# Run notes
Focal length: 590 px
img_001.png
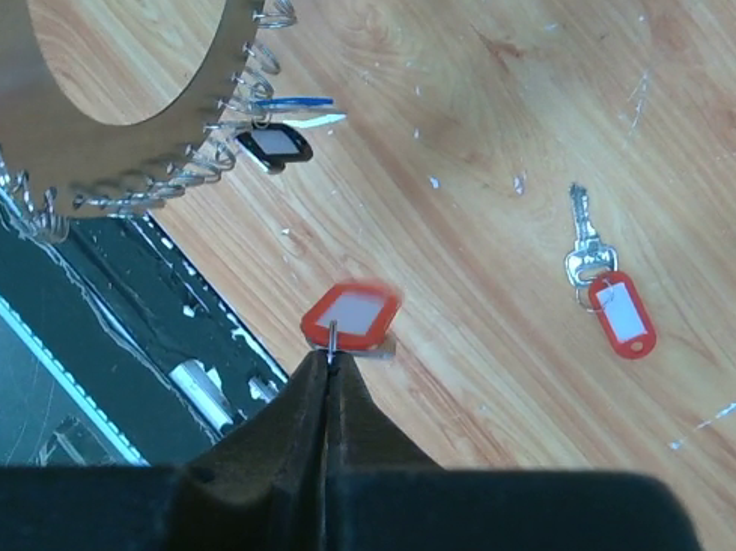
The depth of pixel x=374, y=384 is 13 in.
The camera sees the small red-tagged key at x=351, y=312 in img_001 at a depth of 6 in.
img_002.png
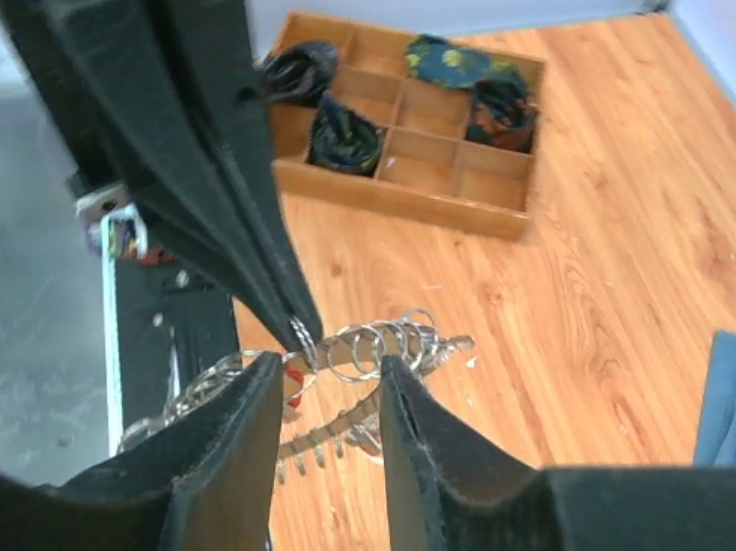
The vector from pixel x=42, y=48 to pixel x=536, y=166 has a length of 23 in.
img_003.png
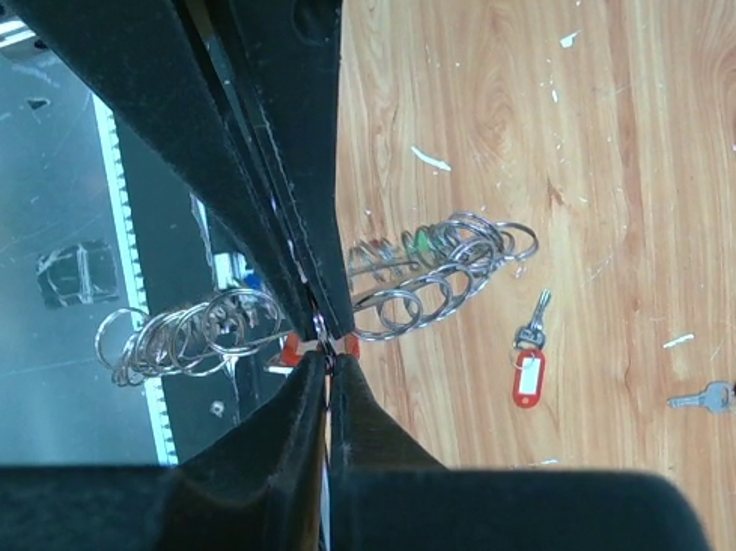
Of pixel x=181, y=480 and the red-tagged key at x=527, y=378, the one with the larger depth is the red-tagged key at x=527, y=378.
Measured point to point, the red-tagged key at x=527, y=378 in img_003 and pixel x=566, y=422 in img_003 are 2 in apart.
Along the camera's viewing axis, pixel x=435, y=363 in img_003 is 18 in out.
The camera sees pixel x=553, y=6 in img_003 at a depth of 18 in.
